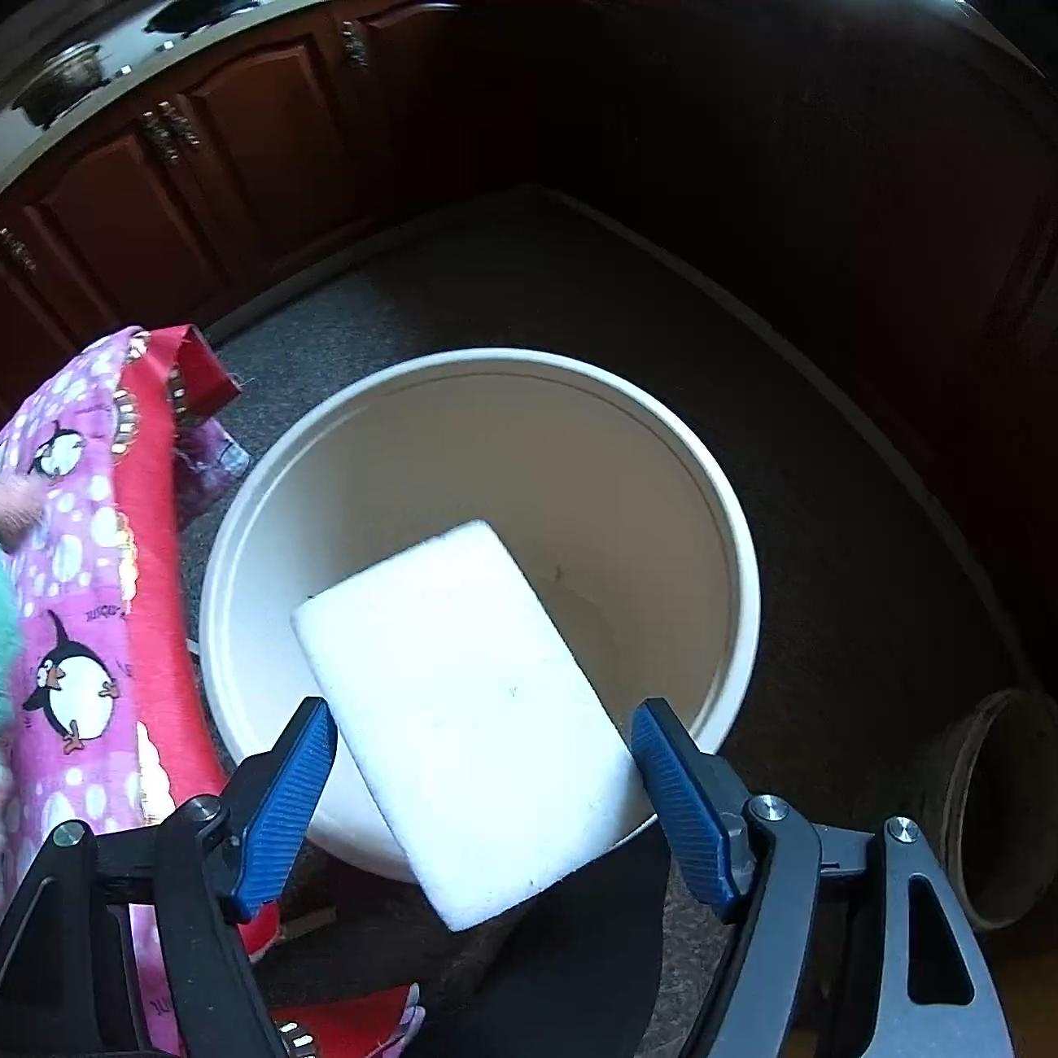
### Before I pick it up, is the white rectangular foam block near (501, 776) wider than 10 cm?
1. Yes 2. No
2

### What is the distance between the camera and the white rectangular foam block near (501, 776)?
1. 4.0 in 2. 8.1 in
1

